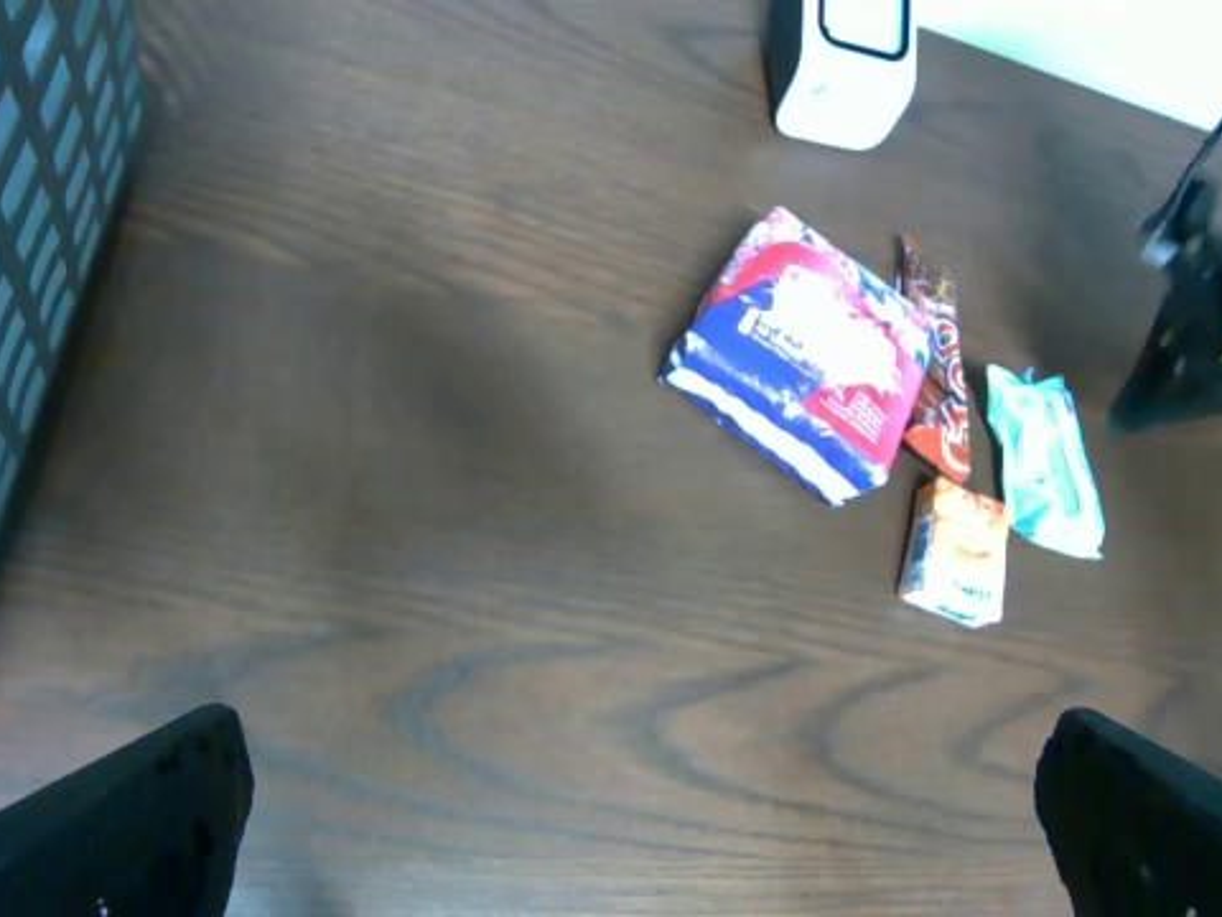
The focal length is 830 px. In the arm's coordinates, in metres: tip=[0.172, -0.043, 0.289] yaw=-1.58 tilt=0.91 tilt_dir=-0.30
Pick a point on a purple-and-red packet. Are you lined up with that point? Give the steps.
Purple-and-red packet: pixel (803, 347)
Going straight down, the gripper lands at: (394, 793)
Gap right in the picture ≈ 0.190 m
Gap up in the picture ≈ 0.235 m
Picture right, in the arm's axes = (cos(yaw), sin(yaw)) = (cos(-1.58), sin(-1.58)) = (-0.009, -1.000)
Picture up, in the arm's axes = (-sin(yaw), cos(yaw)) = (1.000, -0.009)
Move = gap right × picture right + gap up × picture up = 0.190 × (-0.009, -1.000) + 0.235 × (1.000, -0.009) = (0.233, -0.192) m
Target = tip + move = (0.172, -0.043) + (0.233, -0.192) = (0.405, -0.235) m
Distance to move = √(0.233² + (-0.192)²) = 0.302 m
Lined up (within 0.02 m)? 0.302 ≥ 0.02, so no
